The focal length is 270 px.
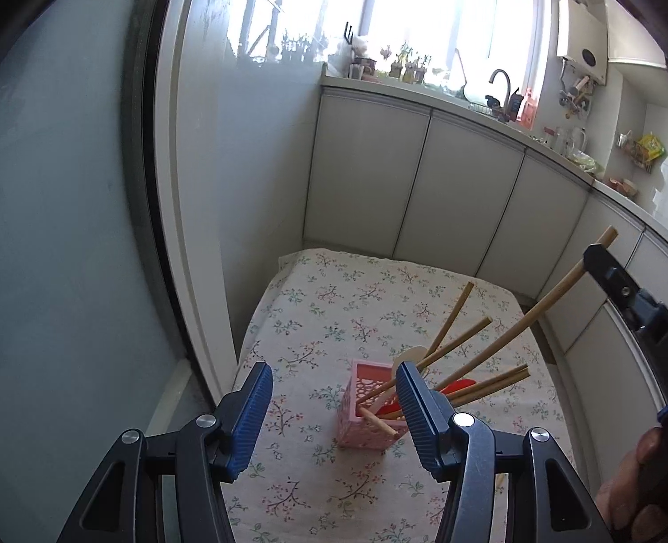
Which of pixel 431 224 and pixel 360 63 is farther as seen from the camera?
pixel 360 63

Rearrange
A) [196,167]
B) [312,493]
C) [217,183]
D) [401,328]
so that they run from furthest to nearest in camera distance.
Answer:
[401,328], [217,183], [312,493], [196,167]

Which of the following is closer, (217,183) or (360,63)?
(217,183)

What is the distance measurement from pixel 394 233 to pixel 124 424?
108.8 cm

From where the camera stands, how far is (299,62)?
1.890ft

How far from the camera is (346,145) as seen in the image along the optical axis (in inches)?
37.49

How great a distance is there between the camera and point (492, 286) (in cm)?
66.0

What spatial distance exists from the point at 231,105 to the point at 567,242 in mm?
1372

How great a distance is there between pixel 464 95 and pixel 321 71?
795 millimetres

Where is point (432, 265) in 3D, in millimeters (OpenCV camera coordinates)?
(431, -30, 1153)

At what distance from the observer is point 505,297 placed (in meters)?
0.633

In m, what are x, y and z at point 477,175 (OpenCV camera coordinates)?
(0.547, -0.382, 0.903)

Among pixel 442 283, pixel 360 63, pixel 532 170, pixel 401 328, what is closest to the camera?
pixel 401 328

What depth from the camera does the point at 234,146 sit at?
0.440 m

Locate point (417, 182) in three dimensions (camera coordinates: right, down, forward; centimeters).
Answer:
(31.4, -34.3, 97.5)

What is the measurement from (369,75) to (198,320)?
59.58 inches

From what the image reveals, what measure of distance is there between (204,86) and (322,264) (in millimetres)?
498

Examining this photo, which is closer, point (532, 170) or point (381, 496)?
point (381, 496)

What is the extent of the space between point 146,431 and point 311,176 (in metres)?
1.023

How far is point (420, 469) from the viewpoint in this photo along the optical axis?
27.7 centimetres

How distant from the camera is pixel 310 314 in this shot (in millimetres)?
489

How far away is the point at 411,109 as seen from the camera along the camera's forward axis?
827 millimetres

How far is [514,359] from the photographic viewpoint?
0.464 metres
